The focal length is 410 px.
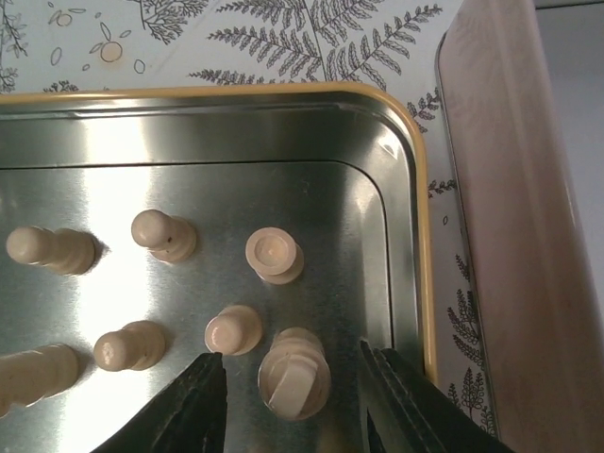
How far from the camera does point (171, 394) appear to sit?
0.068 meters

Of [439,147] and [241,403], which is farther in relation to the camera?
[439,147]

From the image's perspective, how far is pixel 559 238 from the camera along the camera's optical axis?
0.309 ft

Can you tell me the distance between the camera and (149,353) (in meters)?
0.126

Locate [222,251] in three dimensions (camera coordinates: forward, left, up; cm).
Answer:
(14.2, 2.8, -0.9)

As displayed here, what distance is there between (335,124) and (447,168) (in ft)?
0.201

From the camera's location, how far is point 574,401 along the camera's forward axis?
0.094 metres

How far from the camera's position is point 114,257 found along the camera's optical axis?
14.2cm

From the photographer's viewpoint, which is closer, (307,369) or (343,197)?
(307,369)

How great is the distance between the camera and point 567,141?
154mm

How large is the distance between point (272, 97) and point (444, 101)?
8.7 centimetres

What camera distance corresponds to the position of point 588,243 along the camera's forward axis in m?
0.147

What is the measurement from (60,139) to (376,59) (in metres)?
0.116

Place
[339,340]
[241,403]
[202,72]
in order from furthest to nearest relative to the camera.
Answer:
[202,72] → [339,340] → [241,403]

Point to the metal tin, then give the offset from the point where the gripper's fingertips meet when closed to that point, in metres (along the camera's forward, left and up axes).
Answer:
(174, 127), offset (0.017, 0.035, 0.062)

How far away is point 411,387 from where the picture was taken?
0.069 m

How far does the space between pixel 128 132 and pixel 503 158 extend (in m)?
0.107

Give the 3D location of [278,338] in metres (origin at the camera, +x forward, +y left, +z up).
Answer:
(0.132, 0.008, -0.037)
